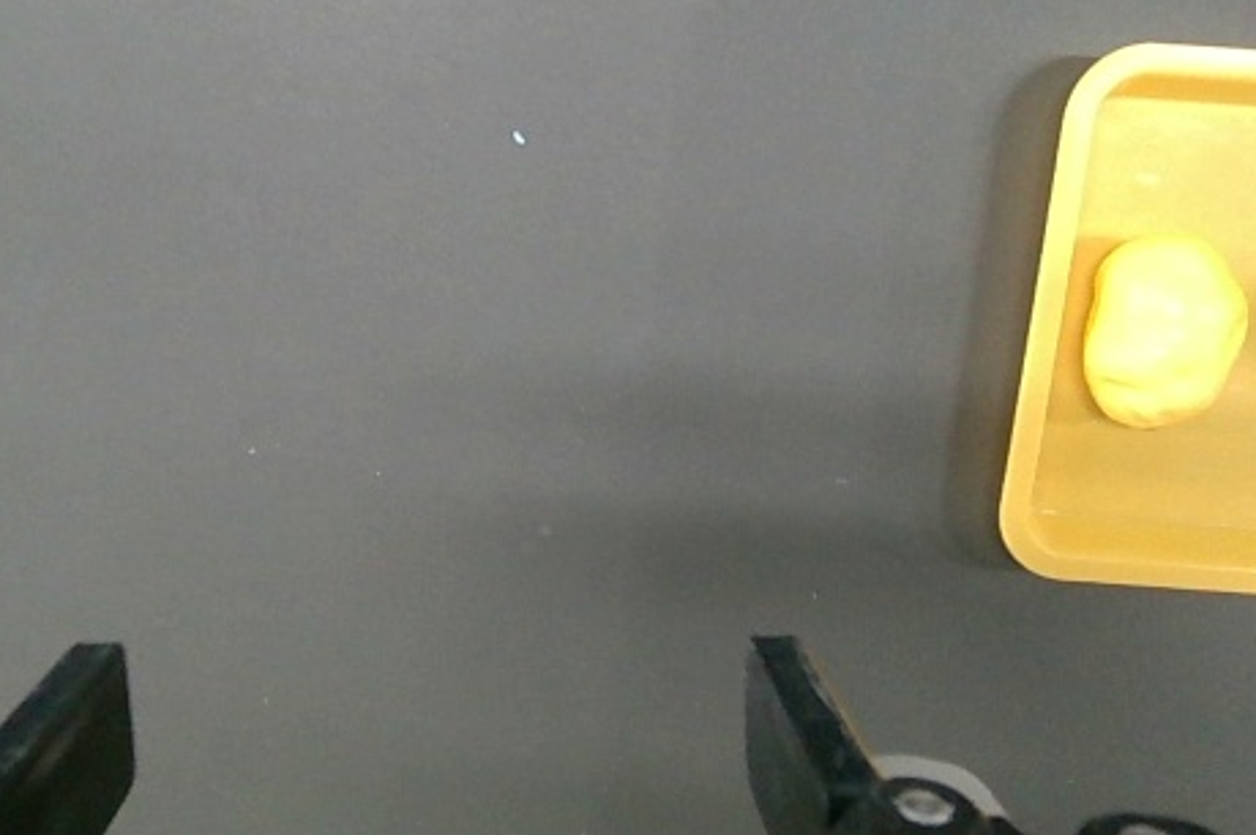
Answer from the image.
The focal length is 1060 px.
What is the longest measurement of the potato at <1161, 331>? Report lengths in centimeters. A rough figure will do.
Approximately 9cm.
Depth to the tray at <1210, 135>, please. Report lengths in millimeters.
Approximately 509mm.
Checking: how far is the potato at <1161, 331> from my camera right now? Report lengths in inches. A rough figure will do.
Approximately 19in.
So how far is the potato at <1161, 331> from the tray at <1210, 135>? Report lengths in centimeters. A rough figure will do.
Approximately 11cm.
